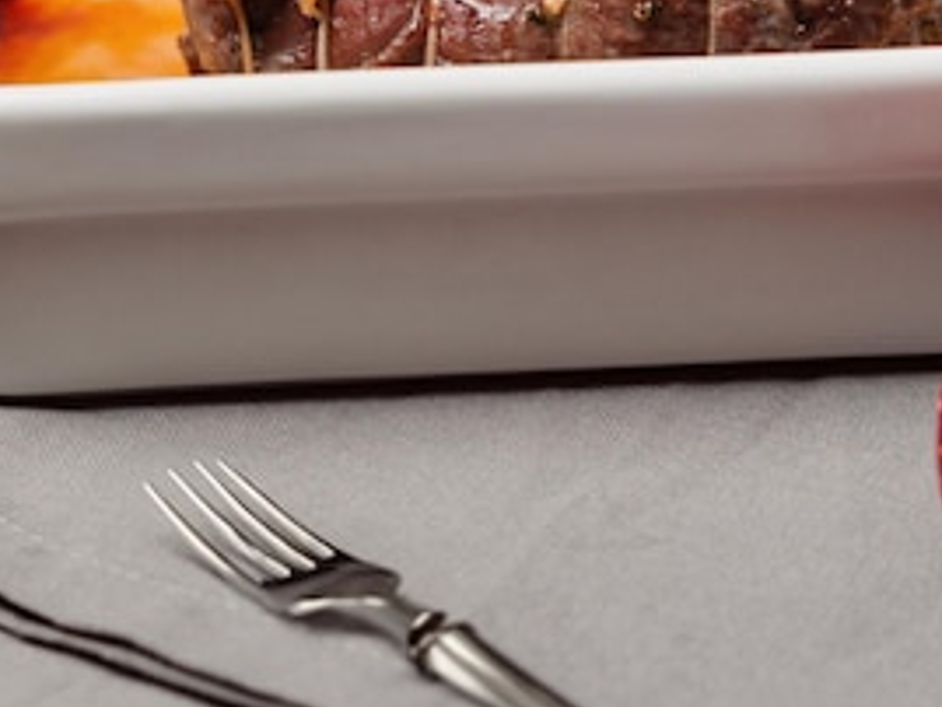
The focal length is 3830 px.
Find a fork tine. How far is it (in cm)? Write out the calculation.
Position in the image: (222, 530)
Edges: (145, 484), (264, 582)
Apparent span = sqrt((264 - 145)^2 + (582 - 484)^2) = 154 px
Actual span ≈ 2.6 cm
Depth = focal length * actual span / apparent span = 3830 * 2.6 / 154 = 64.7 cm
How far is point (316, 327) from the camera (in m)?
0.676
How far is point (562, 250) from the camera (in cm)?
66.7
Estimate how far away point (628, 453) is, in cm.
67.6
